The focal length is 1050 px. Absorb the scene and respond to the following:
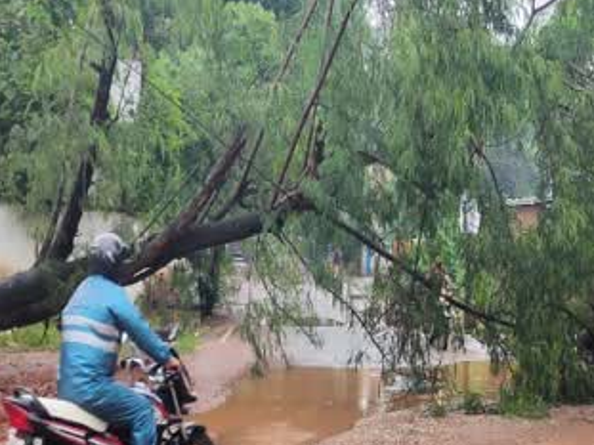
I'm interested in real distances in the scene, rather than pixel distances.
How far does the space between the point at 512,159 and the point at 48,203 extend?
5.42 meters

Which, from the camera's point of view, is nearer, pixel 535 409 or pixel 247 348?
pixel 535 409

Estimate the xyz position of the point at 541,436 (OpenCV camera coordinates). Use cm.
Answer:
(259, 228, 1101)

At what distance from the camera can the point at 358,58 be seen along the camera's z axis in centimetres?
1080

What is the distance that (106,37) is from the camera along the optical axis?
11.2m

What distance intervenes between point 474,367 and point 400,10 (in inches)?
338

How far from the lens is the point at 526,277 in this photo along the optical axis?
38.1 ft

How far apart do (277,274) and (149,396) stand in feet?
17.6

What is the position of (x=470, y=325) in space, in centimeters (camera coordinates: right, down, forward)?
(203, 121, 1216)

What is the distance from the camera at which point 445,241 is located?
39.3ft

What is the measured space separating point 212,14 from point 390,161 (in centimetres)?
241

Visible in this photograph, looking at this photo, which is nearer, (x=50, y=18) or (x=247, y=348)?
(x=50, y=18)

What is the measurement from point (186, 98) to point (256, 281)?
229 centimetres

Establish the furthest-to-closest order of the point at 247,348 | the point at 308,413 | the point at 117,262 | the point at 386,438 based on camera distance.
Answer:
the point at 247,348 > the point at 308,413 > the point at 386,438 > the point at 117,262

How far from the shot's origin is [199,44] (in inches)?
437

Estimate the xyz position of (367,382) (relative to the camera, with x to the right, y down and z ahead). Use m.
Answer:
(1.07, 2.41, 15.86)

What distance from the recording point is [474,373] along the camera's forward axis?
16875 millimetres

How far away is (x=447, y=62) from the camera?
416 inches

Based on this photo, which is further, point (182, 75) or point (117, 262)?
point (182, 75)

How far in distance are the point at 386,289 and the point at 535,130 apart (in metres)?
2.50

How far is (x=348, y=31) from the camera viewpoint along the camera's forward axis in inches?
424

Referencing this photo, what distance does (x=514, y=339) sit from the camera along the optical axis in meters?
12.0

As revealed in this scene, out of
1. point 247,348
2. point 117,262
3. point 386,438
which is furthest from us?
point 247,348
